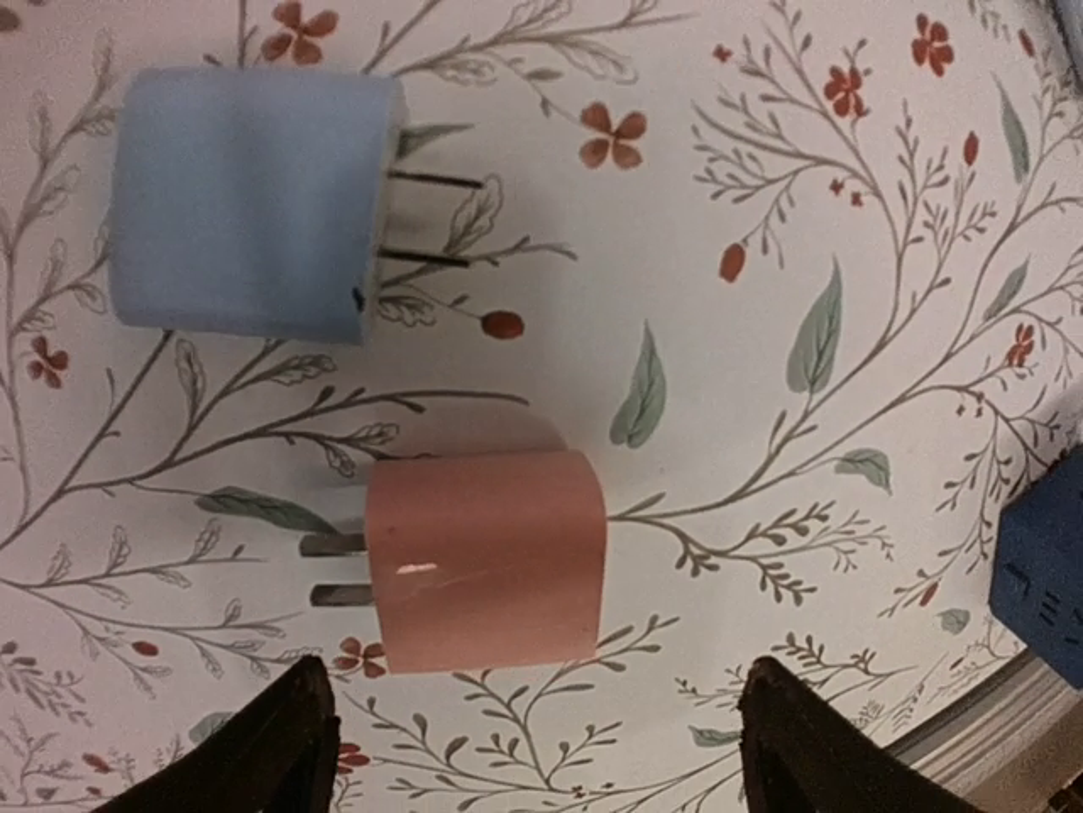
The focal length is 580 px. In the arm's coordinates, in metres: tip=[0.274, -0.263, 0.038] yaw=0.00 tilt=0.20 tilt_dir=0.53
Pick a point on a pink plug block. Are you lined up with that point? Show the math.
Pink plug block: pixel (486, 546)
Going straight down, the gripper lands at: (527, 650)
Gap right in the picture ≈ -0.007 m
Gap up in the picture ≈ 0.025 m
Picture right, in the arm's axes = (cos(yaw), sin(yaw)) = (cos(0.00), sin(0.00)) = (1.000, 0.000)
Picture up, in the arm's axes = (-sin(yaw), cos(yaw)) = (0.000, 1.000)
Move = gap right × picture right + gap up × picture up = -0.007 × (1.000, 0.000) + 0.025 × (0.000, 1.000) = (-0.007, 0.025) m
New position = tip + move = (0.274, -0.263) + (-0.007, 0.025) = (0.267, -0.238) m
Distance to move = √((-0.007)² + 0.025²) = 0.026 m
Lined up (within 0.02 m)? 0.026 ≥ 0.02, so no
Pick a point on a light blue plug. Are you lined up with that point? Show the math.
Light blue plug: pixel (249, 173)
Going straight down, the gripper lands at: (527, 650)
Gap right in the picture ≈ -0.039 m
Gap up in the picture ≈ 0.086 m
Picture right, in the arm's axes = (cos(yaw), sin(yaw)) = (cos(0.00), sin(0.00)) = (1.000, 0.000)
Picture up, in the arm's axes = (-sin(yaw), cos(yaw)) = (0.000, 1.000)
Move = gap right × picture right + gap up × picture up = -0.039 × (1.000, 0.000) + 0.086 × (0.000, 1.000) = (-0.039, 0.086) m
New position = tip + move = (0.274, -0.263) + (-0.039, 0.086) = (0.235, -0.177) m
Distance to move = √((-0.039)² + 0.086²) = 0.094 m
Lined up (within 0.02 m)? 0.094 ≥ 0.02, so no
